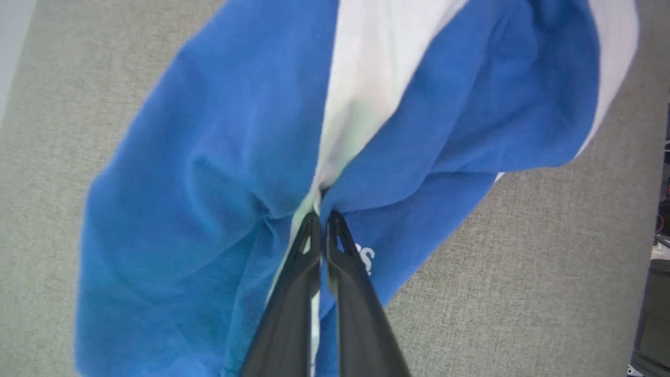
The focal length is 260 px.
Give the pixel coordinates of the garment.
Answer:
(219, 172)

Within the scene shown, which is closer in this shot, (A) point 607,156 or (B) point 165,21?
(A) point 607,156

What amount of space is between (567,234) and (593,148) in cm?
5.1

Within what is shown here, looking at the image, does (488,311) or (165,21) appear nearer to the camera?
(488,311)

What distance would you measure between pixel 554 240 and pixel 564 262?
13mm

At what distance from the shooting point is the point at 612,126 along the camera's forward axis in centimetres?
13.7

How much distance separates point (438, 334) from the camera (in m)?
0.13

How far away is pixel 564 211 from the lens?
0.437ft

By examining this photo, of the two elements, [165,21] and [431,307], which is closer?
[431,307]

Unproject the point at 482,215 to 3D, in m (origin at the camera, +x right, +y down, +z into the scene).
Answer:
(0.077, 0.018, 0.132)

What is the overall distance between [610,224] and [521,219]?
0.06 metres

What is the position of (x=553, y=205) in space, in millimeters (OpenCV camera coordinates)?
(116, 13, 133)

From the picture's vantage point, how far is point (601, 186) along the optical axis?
13.5 cm

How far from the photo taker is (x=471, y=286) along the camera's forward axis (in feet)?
0.42

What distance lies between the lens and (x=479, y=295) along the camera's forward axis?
129 mm

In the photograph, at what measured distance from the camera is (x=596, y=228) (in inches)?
5.26

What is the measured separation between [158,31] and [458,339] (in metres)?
0.25

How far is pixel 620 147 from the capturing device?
0.450ft
